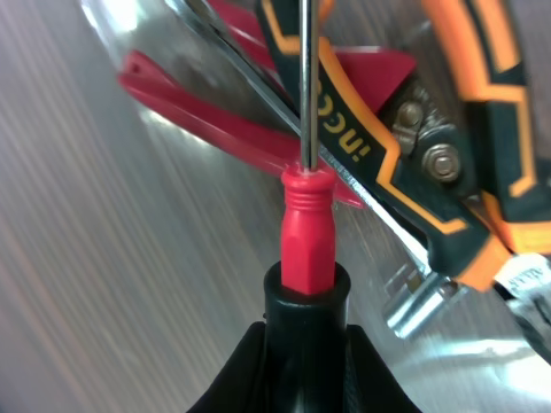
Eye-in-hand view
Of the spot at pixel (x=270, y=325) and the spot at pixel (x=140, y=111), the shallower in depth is the spot at pixel (x=270, y=325).
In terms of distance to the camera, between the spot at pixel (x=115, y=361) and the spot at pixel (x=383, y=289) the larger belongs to the spot at pixel (x=115, y=361).
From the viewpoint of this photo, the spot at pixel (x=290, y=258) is 73 mm away.
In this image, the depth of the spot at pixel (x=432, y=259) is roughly 108 mm.
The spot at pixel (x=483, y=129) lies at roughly 95 mm from the camera.
